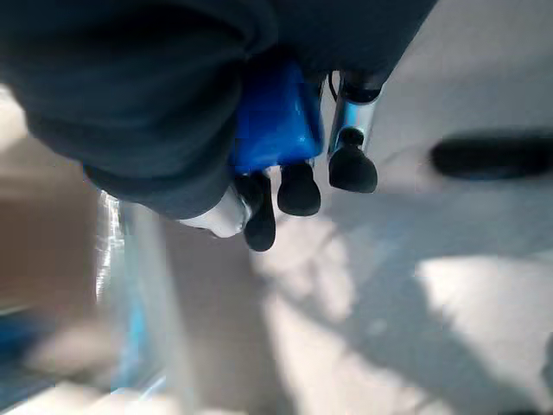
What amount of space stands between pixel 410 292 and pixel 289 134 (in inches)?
15.45

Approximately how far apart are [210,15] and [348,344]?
465mm

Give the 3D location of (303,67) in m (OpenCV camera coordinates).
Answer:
(0.014, -0.053, 0.095)

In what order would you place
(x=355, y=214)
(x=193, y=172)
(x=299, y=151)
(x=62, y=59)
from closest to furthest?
(x=62, y=59)
(x=193, y=172)
(x=299, y=151)
(x=355, y=214)

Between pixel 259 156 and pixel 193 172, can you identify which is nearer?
pixel 193 172

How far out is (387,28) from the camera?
0.257 ft

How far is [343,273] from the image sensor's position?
426 mm

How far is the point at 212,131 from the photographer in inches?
2.48

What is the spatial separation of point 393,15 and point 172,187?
0.246 ft

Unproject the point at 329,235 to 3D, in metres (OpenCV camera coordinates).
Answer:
(0.104, 0.024, 0.430)

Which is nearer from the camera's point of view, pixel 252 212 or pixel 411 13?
pixel 411 13

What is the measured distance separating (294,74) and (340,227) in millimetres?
357

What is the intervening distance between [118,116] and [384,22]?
2.94 inches

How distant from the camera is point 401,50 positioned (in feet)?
0.296

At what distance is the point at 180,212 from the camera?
0.275ft

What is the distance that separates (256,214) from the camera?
0.125m

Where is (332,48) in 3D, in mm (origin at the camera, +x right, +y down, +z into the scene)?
(22, -55, 87)

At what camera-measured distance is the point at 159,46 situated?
4.6 cm

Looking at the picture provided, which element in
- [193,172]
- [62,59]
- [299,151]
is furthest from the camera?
[299,151]

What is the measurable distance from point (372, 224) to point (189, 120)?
397 mm

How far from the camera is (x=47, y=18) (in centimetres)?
3.9

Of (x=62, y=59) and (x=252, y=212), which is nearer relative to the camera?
(x=62, y=59)

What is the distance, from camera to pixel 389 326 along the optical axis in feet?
1.344
